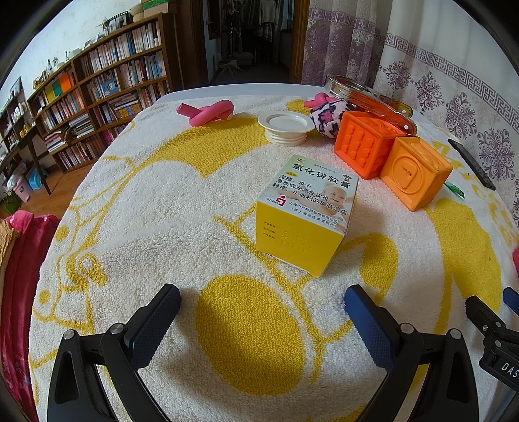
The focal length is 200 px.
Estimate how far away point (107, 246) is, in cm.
12.5
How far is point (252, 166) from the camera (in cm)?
18.2
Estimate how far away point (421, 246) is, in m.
0.130
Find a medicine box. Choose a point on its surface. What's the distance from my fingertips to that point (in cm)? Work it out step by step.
Where the fingertips would meet: at (262, 280), depth ≈ 13.1 cm
Medicine box: at (305, 214), depth ≈ 8.9 cm
Ahead = object depth - fingertip depth = 8.9 - 13.1 = -4.2 cm
Right of the fingertips ≈ 2.0 cm
Down from the fingertips ≈ -4.1 cm
Straight-line distance = √(ahead² + right² + down²) = √((-4.2)² + 2.0² + (-4.1)²) = 6.2 cm
